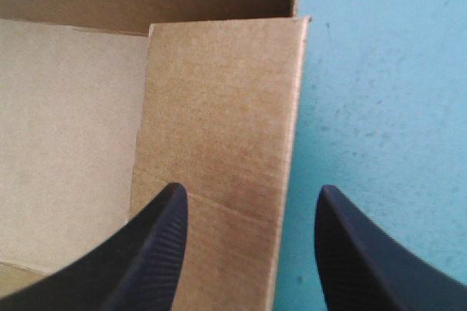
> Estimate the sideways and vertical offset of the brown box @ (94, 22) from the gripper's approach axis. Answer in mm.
Move 104 mm left and 38 mm up.
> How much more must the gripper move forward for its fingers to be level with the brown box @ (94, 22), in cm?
Roughly 15.8 cm.
